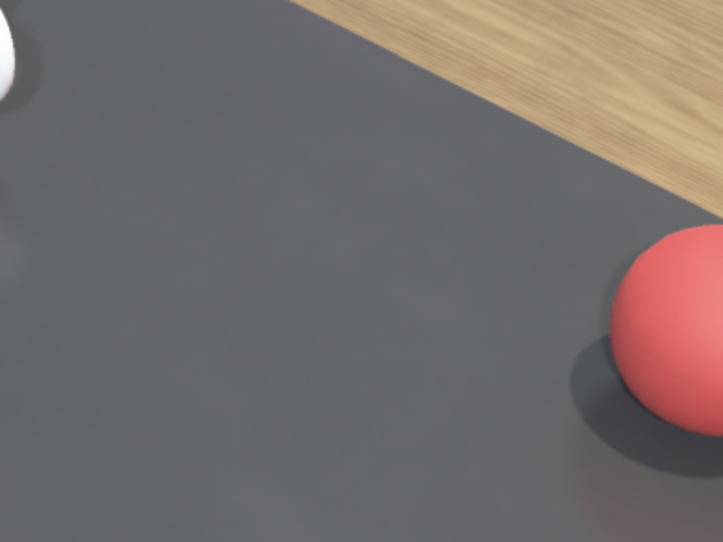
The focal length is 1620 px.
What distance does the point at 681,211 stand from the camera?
0.684 meters

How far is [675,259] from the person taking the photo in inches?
21.88

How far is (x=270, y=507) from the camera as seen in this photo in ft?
1.741

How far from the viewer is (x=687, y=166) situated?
2.124 m

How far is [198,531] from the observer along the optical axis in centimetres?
51.9

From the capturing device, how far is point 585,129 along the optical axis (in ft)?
7.088
